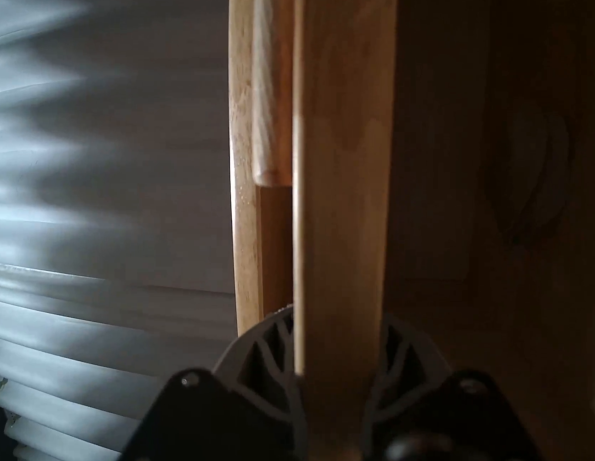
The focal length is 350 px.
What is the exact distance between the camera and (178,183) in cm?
104.8

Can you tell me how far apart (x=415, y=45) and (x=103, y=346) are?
136.8cm

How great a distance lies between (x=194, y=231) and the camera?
3.508ft

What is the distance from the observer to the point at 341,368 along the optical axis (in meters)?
0.087

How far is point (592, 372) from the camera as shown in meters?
0.175

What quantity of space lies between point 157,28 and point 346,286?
44.23 inches

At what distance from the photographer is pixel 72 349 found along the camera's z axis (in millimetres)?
1292

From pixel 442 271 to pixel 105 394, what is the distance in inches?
55.90

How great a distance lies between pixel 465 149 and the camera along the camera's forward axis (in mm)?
383

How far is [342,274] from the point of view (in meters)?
0.081

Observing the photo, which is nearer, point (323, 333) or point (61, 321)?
point (323, 333)

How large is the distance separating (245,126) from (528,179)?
0.195m

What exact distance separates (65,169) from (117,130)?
0.850 feet

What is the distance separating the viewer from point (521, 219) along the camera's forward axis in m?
0.237

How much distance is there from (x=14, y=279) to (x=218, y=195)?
0.952m

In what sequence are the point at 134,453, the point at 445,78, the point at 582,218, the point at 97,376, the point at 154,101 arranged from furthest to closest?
the point at 97,376
the point at 154,101
the point at 445,78
the point at 582,218
the point at 134,453

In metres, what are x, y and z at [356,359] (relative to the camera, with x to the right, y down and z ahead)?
(0.014, 0.033, 0.086)

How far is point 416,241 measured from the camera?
0.423m

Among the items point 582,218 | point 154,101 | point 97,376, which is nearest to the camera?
point 582,218

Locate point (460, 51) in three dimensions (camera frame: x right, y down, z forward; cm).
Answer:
(18.3, -20.5, 35.6)

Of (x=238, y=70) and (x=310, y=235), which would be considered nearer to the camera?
(x=310, y=235)

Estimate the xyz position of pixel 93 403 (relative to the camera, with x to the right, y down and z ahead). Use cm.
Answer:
(-83.6, 69.8, 135.1)
